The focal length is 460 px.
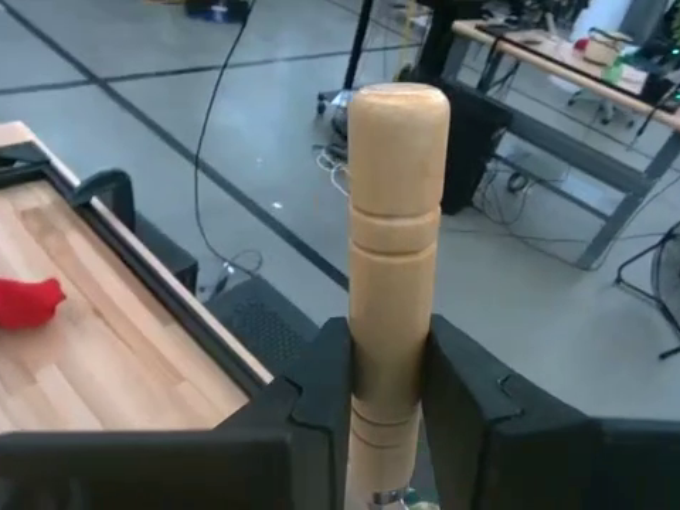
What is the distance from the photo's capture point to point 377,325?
9.0 centimetres

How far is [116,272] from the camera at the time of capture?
60.5cm

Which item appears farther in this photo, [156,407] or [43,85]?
[43,85]

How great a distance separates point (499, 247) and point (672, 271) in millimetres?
808

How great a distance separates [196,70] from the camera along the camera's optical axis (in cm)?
332.8

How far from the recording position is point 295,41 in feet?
14.007

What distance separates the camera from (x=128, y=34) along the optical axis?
139.28 inches

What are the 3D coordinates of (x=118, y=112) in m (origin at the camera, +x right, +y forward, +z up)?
(-1.285, 2.638, 0.825)

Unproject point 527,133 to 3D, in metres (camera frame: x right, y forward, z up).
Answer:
(1.010, 2.460, 0.651)

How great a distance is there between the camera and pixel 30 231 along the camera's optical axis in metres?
0.622

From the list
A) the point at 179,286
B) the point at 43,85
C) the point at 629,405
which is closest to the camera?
the point at 179,286

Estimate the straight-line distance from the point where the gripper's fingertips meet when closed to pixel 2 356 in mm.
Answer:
533

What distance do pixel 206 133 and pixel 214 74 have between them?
2.931 ft

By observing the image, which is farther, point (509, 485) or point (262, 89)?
point (262, 89)

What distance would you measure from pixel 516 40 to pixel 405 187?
8.893 feet

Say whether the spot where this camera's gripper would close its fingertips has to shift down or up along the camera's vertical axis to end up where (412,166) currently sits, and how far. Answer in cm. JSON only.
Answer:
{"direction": "up", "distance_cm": 3.4}

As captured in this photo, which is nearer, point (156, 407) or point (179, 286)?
point (156, 407)

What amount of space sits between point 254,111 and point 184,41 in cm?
122.8

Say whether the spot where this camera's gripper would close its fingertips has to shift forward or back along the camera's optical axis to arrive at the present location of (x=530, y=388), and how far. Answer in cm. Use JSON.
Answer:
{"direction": "back", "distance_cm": 4.0}

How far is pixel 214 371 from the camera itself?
1.738ft

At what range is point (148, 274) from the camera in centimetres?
59.8

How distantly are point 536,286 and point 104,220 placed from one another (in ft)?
6.888

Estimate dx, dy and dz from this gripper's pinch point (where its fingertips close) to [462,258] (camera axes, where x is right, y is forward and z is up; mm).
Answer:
(610, 2209, 1)

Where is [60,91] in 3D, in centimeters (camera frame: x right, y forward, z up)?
(-164.0, 266.0, 96.0)

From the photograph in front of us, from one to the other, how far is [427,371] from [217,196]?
226.7cm

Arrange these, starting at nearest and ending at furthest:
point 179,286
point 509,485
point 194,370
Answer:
point 509,485
point 194,370
point 179,286

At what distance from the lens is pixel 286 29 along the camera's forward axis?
14.790ft
